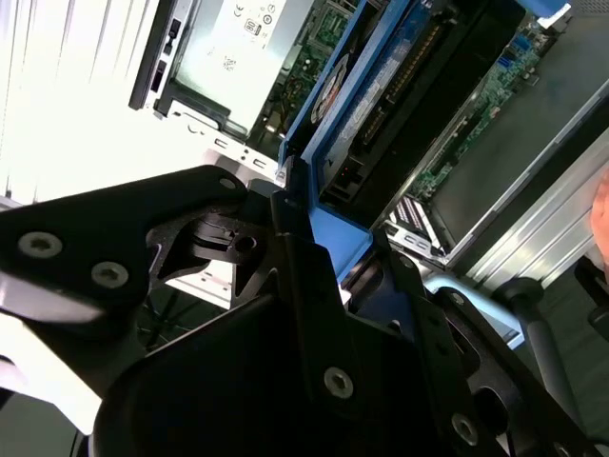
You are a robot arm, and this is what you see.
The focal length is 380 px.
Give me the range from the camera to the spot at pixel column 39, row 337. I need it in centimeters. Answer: 6.3cm
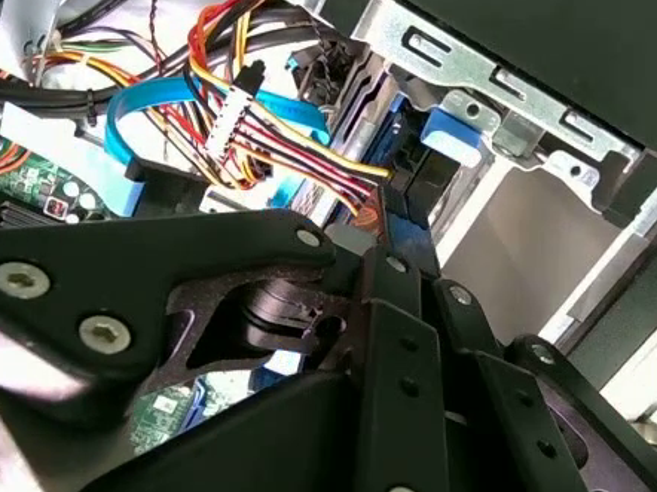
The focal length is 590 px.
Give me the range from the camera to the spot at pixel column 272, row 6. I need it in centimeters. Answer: 22.9cm
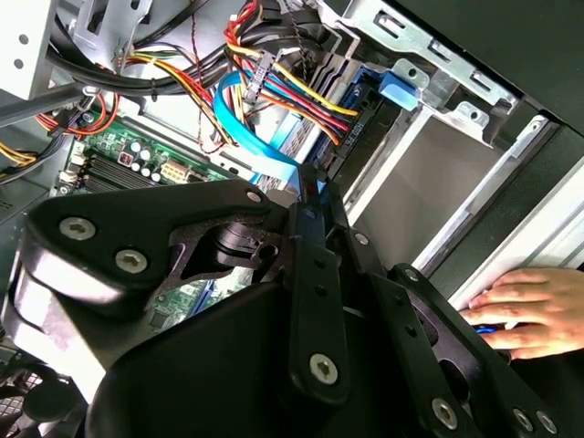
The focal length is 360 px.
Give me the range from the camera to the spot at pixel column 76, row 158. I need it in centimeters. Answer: 28.7cm
